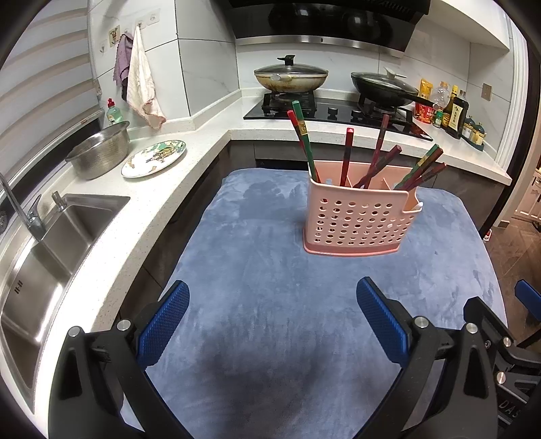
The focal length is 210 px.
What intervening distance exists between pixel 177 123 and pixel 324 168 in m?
0.608

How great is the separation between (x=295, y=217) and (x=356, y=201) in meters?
0.170

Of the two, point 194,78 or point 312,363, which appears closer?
point 312,363

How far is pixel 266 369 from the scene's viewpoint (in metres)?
0.219

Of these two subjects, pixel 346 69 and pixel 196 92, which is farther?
pixel 346 69

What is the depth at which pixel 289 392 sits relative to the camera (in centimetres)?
19.5

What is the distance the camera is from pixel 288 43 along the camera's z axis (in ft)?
2.659

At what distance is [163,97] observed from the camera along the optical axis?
579 mm

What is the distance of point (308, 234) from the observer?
0.330 meters

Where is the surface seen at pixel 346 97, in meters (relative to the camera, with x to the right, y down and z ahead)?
(0.416, -0.672, 0.951)

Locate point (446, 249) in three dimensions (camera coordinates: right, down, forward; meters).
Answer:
(0.372, 0.065, 0.321)

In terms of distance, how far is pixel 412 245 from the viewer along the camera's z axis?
34.1cm

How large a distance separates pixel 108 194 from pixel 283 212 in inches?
17.80

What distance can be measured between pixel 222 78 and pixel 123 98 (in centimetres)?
46.8

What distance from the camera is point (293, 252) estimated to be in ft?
1.156

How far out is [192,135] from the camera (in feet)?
2.061

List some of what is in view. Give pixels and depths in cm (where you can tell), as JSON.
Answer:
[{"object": "blue-grey mat", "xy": [271, 304], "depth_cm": 28.9}, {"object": "pink perforated utensil basket", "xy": [358, 216], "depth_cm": 27.4}, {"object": "patterned plate", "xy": [154, 159], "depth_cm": 50.9}, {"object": "steel sink", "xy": [44, 253]}, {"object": "metal colander", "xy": [101, 152], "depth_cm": 46.3}, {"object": "white counter", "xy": [112, 236], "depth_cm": 30.9}]
